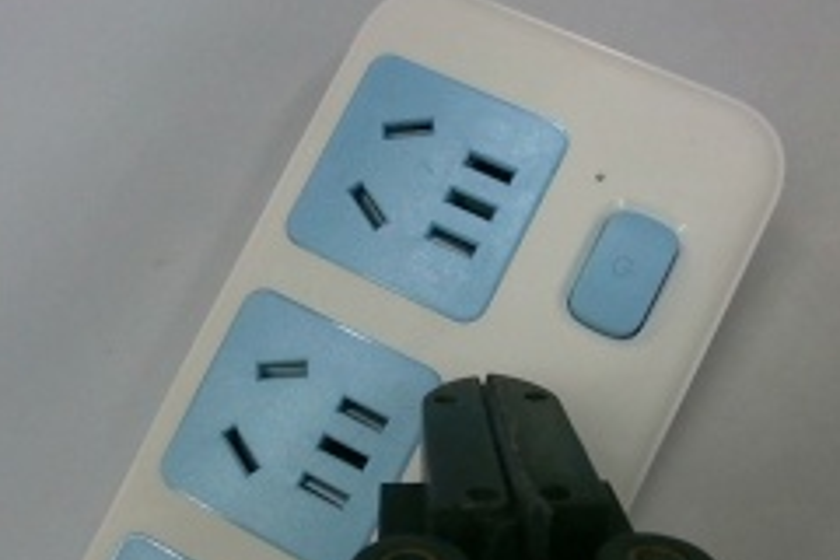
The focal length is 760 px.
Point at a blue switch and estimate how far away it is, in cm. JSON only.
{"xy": [624, 271], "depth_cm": 11.2}
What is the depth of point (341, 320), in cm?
11.7
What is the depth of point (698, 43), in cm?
14.5
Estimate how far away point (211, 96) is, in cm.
15.6
